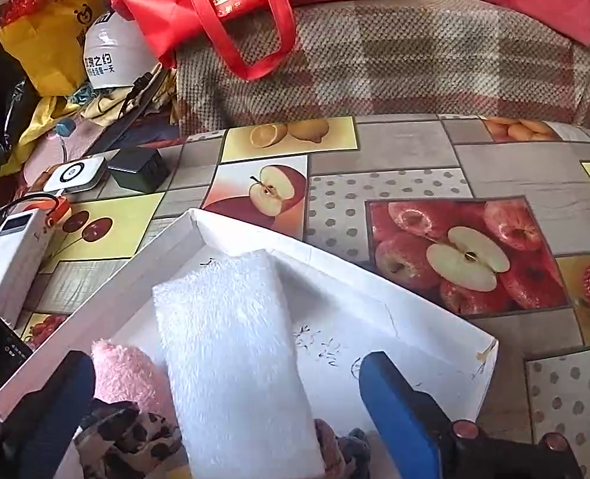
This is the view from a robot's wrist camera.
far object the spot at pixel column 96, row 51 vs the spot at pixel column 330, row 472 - The spot at pixel column 96, row 51.
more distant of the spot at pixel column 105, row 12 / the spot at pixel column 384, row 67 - The spot at pixel column 105, row 12.
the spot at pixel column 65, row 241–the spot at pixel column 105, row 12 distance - 51.5 cm.
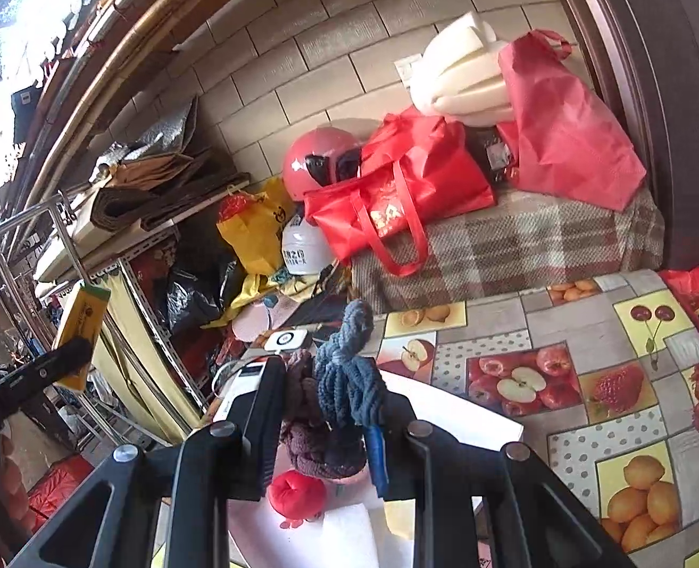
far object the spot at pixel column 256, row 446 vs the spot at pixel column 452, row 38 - The spot at pixel column 452, row 38.
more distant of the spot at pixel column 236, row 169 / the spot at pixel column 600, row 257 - The spot at pixel column 236, row 169.
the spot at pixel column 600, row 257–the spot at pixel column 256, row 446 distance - 67.9 cm.
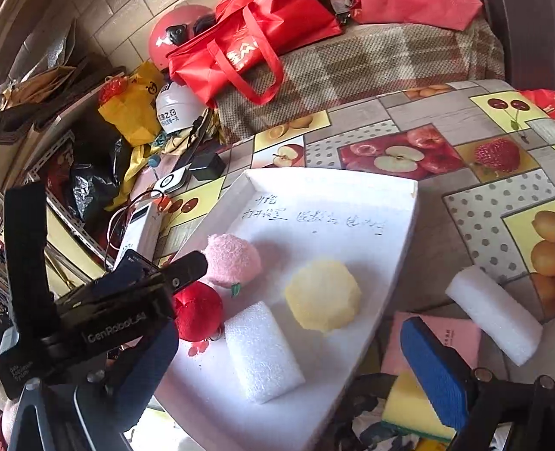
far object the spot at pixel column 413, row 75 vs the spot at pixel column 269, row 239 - The spot at pixel column 413, row 75.
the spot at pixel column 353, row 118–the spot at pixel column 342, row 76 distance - 16.9 cm.
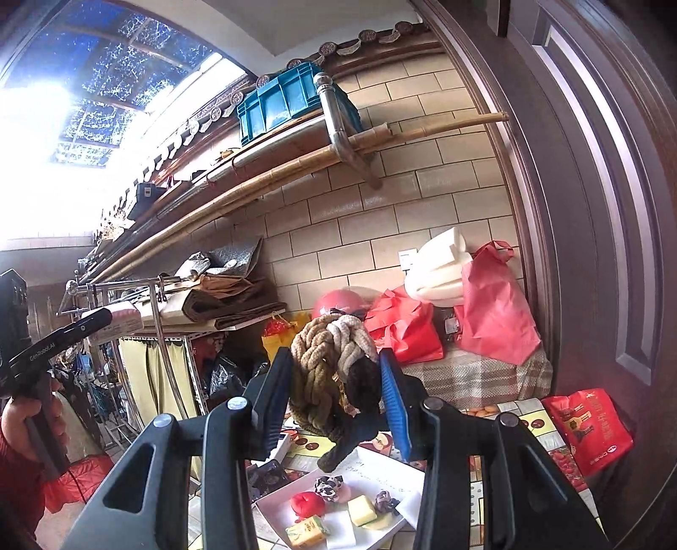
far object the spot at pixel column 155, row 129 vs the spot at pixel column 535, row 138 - The spot at pixel column 155, row 129.
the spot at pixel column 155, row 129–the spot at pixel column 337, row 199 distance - 261.7 cm.
